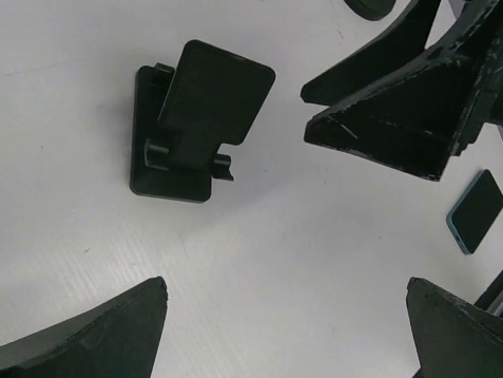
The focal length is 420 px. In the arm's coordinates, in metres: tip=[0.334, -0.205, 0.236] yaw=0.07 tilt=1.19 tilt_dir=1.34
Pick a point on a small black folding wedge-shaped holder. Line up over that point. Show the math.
Small black folding wedge-shaped holder: at (199, 106)
Spot straight below the gripper: (123, 306)
Offset right in the picture ≈ 0.018 m
Offset up in the picture ≈ 0.136 m
Picture right, in the arm's axes = (cos(yaw), sin(yaw)) = (cos(0.07), sin(0.07)) = (0.998, 0.070)
Picture up, in the arm's axes = (-sin(yaw), cos(yaw)) = (-0.070, 0.998)
Move = offset right × picture right + offset up × picture up = 0.018 × (0.998, 0.070) + 0.136 × (-0.070, 0.998) = (0.008, 0.137) m
Target = tip + move = (0.334, -0.205) + (0.008, 0.137) = (0.342, -0.068) m
Distance to move = √(0.008² + 0.137²) = 0.137 m
Lined up before the move (within 0.02 m)? 0.137 ≥ 0.02, so no
